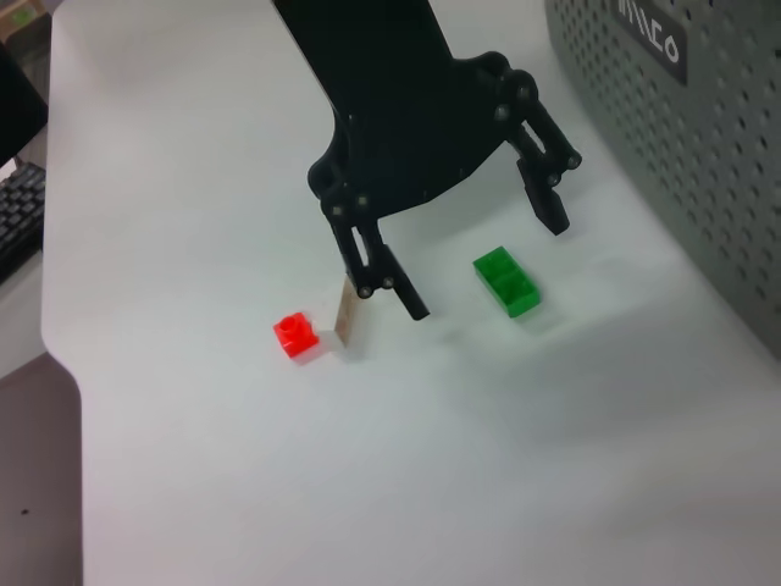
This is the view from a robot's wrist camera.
Q: Distance of the red block @ column 297, row 336 from the lens? In centimetres, please.
A: 33.9 centimeters
Q: Distance of the keyboard from the lens? In centimetres, please.
A: 79.6 centimeters
Q: Distance of the green block @ column 514, row 289 from the lens? In centimetres, please.
A: 31.6 centimeters
Q: What's the grasp width for the red block @ column 297, row 336? In centimetres, please.
A: 1.6 centimeters
Q: I'm curious how wide the green block @ column 514, row 289 is. In centimetres, please.
A: 1.6 centimeters
Q: how big is the green block @ column 514, row 289 lengthwise
In centimetres, please.
A: 3.1 centimeters
Q: Judging from the image, how far is the red block @ column 297, row 336 from the green block @ column 514, row 289? In centimetres, please.
A: 10.1 centimeters
